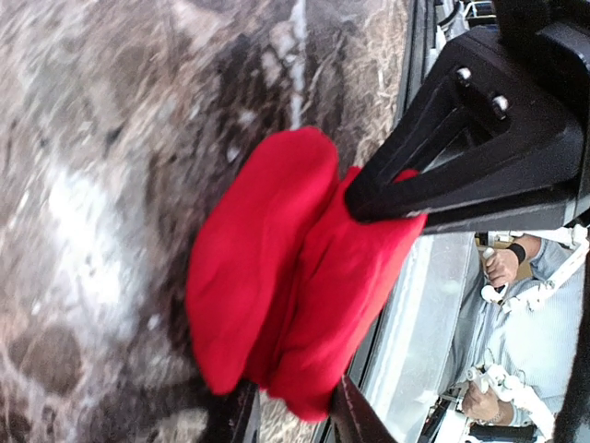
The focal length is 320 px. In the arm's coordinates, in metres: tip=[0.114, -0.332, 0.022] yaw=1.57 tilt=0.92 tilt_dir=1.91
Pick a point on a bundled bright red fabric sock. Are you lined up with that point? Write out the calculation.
Bundled bright red fabric sock: pixel (291, 281)
Going straight down, the gripper lands at: (294, 387)
Offset right in the picture: about 0.006 m
Offset up in the picture: about 0.034 m
Picture right, in the arm's axes = (cos(yaw), sin(yaw)) = (cos(1.57), sin(1.57)) = (0.001, 1.000)
Picture up, in the arm's axes = (-sin(yaw), cos(yaw)) = (-1.000, 0.001)
Move = offset right * picture right + offset up * picture up = 0.006 * (0.001, 1.000) + 0.034 * (-1.000, 0.001) = (-0.034, 0.006) m
Goal = tip + move = (0.114, -0.332) + (-0.034, 0.006) = (0.080, -0.326) m
Distance to move = sqrt((-0.034)^2 + 0.006^2) = 0.035 m
Lined up (within 0.02 m)? 0.035 >= 0.02, so no
